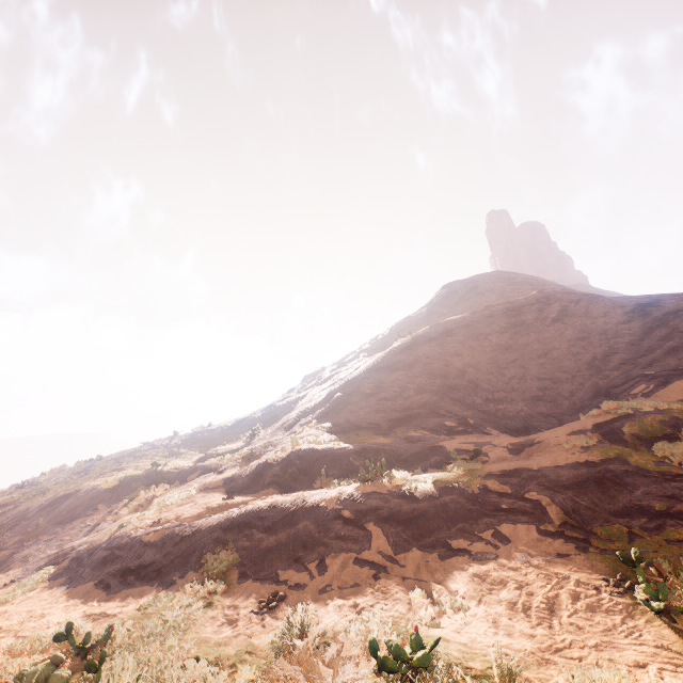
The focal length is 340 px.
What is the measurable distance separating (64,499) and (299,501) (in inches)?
623

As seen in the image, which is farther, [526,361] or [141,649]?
[526,361]

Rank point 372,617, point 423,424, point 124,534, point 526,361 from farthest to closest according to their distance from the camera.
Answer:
point 526,361 → point 423,424 → point 124,534 → point 372,617

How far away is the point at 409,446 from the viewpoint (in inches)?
416

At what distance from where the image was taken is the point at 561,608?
394 centimetres

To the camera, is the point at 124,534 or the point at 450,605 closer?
the point at 450,605

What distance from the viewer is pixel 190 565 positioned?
24.4ft

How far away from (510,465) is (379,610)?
4.25m

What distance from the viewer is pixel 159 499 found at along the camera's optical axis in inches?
524

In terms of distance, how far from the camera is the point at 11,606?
26.7ft

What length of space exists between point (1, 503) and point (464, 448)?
2736cm

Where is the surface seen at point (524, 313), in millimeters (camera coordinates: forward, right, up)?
(16953, 9086, 1404)

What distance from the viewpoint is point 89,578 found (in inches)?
329

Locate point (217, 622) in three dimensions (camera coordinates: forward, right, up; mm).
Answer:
(5070, -1846, -4175)

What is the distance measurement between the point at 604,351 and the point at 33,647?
18.1 metres

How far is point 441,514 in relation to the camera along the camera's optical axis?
6340 mm

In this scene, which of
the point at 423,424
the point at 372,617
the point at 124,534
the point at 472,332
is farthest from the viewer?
the point at 472,332

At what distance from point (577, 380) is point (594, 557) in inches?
415

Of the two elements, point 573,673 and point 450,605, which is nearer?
point 573,673

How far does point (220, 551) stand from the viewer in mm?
7445

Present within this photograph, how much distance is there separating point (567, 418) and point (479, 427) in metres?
3.39

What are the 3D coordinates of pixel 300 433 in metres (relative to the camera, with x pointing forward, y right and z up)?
(14.91, -1.79, -4.03)

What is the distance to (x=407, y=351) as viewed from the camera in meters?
18.0
